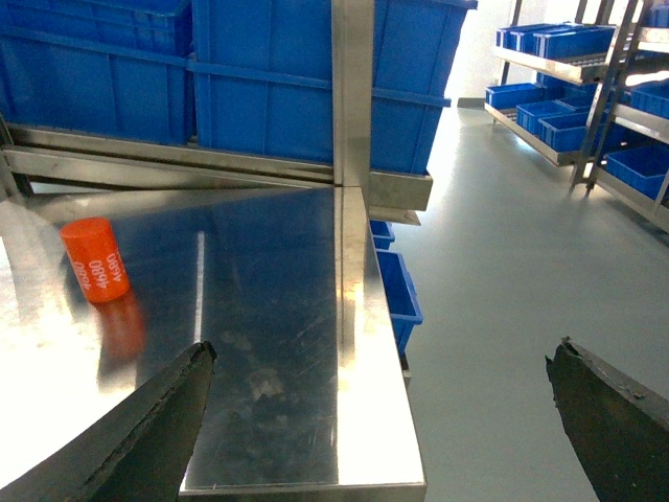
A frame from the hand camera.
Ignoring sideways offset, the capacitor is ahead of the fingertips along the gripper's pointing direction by thirty centimetres.
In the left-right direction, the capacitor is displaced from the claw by twenty-eight centimetres left.
